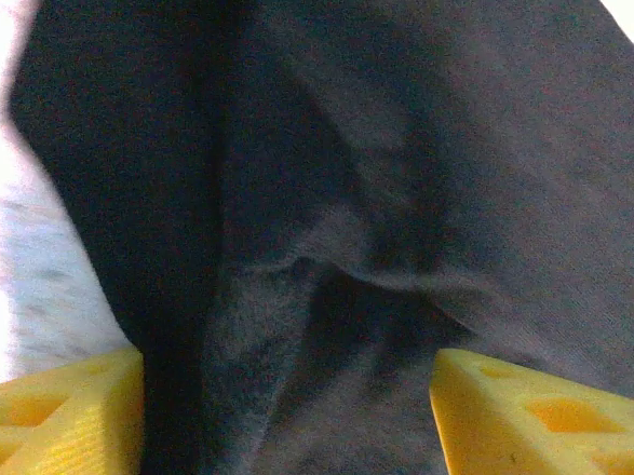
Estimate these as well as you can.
### Is the dark fabric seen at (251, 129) less than 11 cm from where the fingers end?
Yes.

